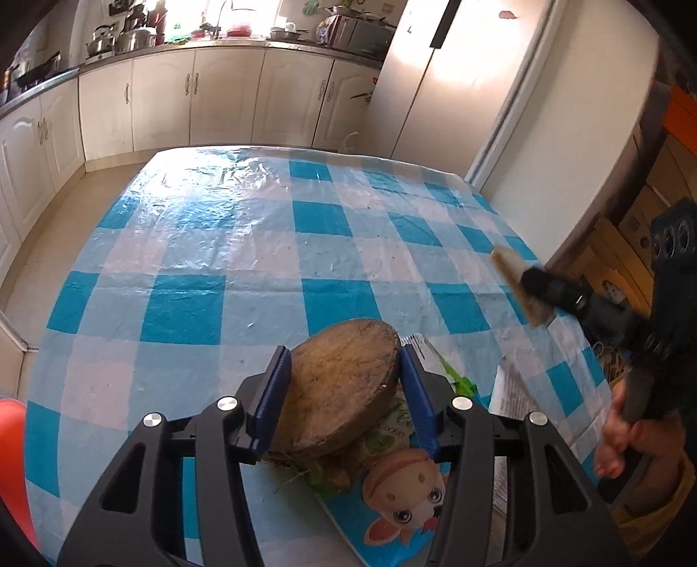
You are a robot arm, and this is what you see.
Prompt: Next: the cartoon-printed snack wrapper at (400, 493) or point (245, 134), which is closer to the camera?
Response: The cartoon-printed snack wrapper at (400, 493) is the nearer one.

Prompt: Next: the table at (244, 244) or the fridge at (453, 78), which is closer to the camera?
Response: The table is the nearer one.

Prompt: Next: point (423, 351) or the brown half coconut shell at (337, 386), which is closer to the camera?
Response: The brown half coconut shell at (337, 386) is the nearer one.

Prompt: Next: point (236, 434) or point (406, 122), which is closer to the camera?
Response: Point (236, 434) is the nearer one.

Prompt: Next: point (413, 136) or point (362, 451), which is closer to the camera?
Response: Point (362, 451) is the nearer one.

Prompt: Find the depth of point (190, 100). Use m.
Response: About 1.079 meters.

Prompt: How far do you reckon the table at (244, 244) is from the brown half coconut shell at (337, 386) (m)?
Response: ~0.152 meters

